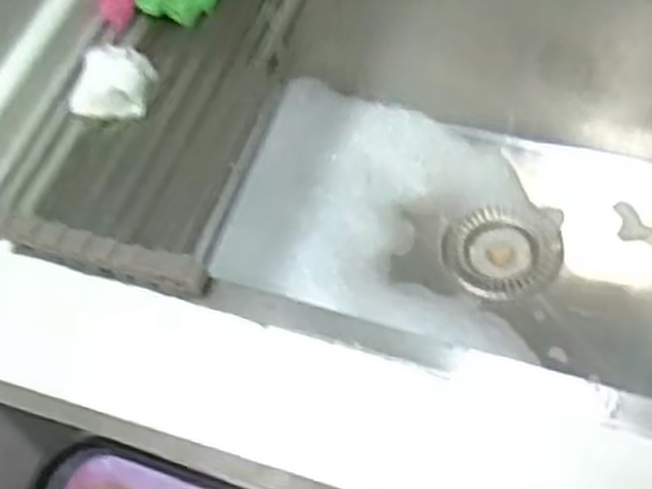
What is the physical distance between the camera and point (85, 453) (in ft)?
2.327

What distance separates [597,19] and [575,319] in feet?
1.007

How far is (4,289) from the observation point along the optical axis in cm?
68.6

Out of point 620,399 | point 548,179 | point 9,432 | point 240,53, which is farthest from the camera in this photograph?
point 548,179

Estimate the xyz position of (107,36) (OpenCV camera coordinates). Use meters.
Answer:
(-0.165, -0.156, 0.769)

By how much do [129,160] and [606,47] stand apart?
500mm

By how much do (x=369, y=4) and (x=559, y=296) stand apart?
1.084 feet

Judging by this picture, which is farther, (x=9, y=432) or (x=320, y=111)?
(x=320, y=111)

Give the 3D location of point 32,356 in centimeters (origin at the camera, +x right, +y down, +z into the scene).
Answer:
(-20.8, 8.0, 69.4)

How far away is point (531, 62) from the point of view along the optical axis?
3.142ft

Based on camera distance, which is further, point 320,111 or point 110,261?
point 320,111

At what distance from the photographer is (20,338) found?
690 mm

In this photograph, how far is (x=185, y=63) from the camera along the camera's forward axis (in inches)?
29.48

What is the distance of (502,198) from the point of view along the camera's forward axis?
3.027 feet

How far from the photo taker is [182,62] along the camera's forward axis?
74.9 cm

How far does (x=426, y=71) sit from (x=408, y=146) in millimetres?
75

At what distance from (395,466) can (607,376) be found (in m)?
0.230

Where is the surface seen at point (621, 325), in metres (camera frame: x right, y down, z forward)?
(0.256, 0.070, 0.827)

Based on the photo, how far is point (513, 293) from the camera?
864mm

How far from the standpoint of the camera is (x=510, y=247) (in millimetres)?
896

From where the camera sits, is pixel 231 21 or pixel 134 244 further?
pixel 231 21

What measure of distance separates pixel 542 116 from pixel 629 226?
14.5cm

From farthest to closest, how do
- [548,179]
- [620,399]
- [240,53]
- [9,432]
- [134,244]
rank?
[548,179], [9,432], [240,53], [134,244], [620,399]
